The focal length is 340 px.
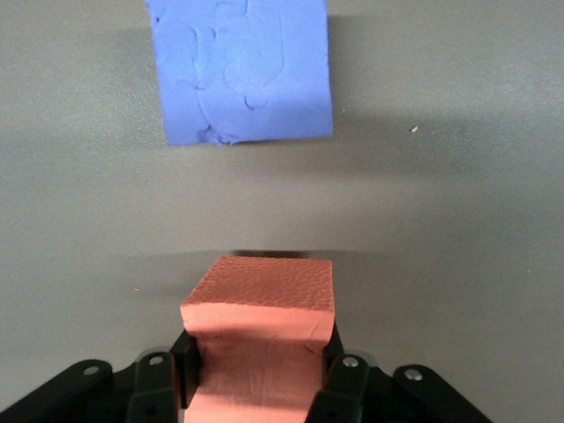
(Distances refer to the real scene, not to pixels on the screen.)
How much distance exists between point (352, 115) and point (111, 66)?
0.126 m

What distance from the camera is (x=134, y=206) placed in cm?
19.1

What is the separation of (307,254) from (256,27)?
0.397 feet

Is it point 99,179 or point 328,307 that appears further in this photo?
point 99,179

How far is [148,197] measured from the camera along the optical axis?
0.622 ft

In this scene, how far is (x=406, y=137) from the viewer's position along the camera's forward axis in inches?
7.08

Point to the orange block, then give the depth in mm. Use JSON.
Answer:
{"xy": [260, 339], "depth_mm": 132}

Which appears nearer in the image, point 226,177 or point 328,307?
point 328,307

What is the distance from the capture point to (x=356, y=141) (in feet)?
0.593

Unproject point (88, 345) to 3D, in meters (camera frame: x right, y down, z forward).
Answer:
(-0.124, 0.082, 0.214)

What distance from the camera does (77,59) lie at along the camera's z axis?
0.563 feet

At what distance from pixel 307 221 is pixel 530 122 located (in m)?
0.128

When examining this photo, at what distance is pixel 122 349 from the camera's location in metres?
0.215

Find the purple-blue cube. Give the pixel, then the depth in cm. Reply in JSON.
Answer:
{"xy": [242, 70], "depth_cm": 11.8}

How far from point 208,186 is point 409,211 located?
0.368 ft

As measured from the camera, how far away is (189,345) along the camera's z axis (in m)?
0.129

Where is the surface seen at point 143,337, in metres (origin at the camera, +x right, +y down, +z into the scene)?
(-0.089, 0.076, 0.212)

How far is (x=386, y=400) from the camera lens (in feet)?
0.340

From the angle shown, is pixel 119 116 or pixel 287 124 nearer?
pixel 287 124
